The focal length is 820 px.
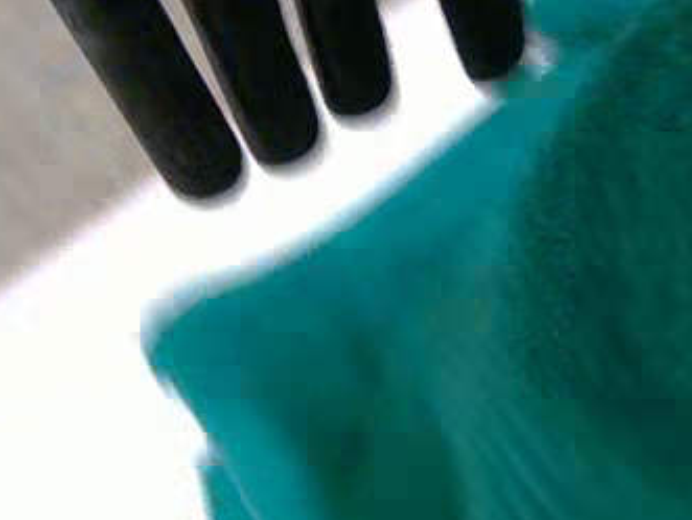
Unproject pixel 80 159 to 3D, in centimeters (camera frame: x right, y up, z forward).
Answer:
(-18.8, 7.2, 61.0)

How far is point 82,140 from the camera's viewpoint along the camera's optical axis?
60.6 cm

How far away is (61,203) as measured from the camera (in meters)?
0.619

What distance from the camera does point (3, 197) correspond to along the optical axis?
607mm

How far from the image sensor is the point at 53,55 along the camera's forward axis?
0.580 metres

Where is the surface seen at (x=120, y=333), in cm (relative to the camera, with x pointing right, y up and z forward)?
(-11.0, -3.6, 42.1)

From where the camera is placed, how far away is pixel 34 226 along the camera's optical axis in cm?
62.0

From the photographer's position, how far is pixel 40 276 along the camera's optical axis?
1.926ft

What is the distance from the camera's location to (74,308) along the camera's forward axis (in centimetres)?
49.2

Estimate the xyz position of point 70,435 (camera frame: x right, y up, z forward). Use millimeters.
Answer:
(-114, -73, 360)

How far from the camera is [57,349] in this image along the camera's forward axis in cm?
45.0

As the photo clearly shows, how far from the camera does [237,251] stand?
0.422m
